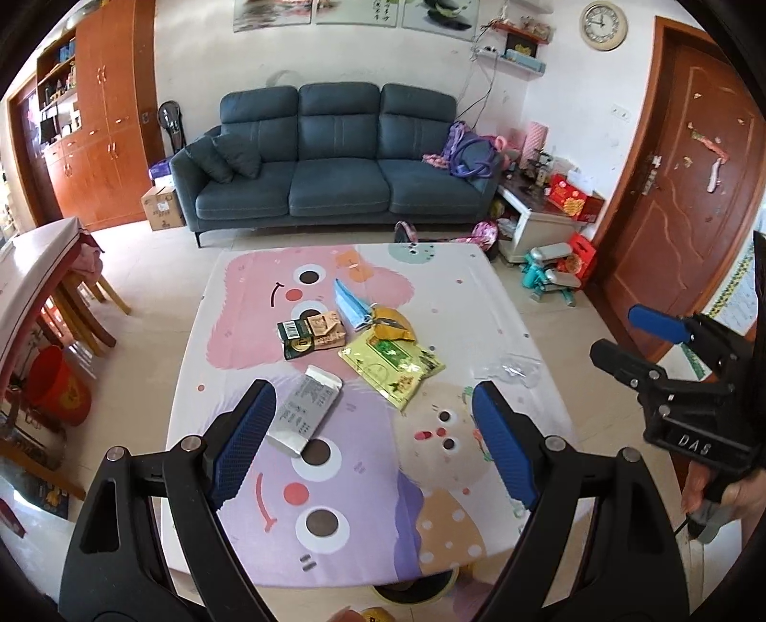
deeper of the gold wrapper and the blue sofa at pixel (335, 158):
the blue sofa
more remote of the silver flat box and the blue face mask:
the blue face mask
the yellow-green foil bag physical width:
4.8 in
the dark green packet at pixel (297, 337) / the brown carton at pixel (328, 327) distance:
2.1 in
